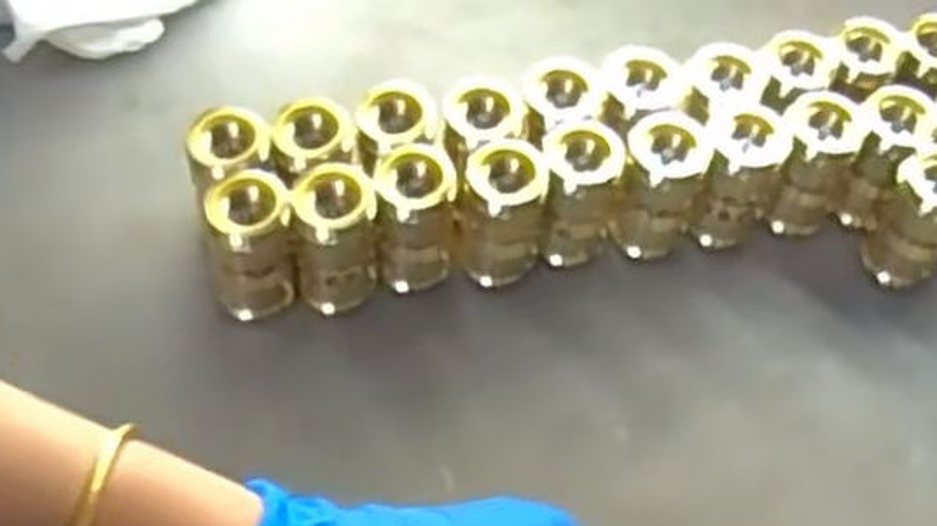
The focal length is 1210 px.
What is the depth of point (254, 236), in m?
0.46
